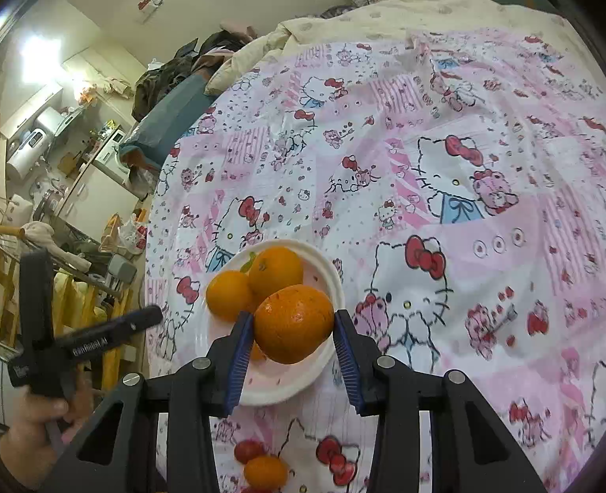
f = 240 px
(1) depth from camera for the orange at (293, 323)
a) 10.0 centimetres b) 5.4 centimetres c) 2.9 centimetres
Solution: a
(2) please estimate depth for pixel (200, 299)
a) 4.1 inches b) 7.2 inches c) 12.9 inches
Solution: c
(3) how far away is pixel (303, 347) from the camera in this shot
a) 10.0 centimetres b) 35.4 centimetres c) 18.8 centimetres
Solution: a
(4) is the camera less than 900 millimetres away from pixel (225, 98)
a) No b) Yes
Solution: b
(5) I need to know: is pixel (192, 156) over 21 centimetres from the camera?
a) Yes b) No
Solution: a
